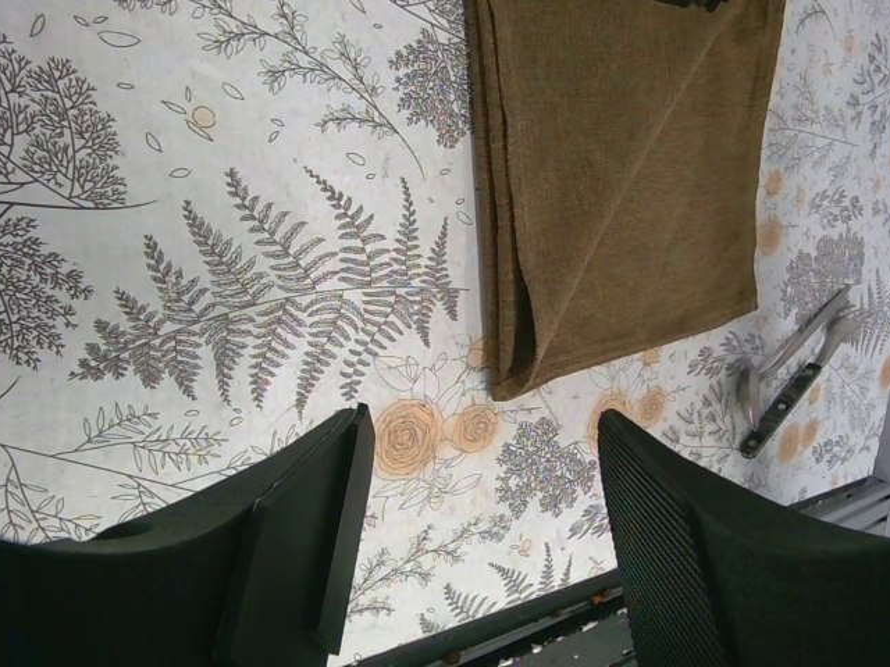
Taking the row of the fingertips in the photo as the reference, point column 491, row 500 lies below it.
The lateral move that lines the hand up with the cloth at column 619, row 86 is 70 mm to the right.
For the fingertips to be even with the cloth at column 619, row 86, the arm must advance 223 mm.
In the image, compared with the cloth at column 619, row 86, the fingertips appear lower.
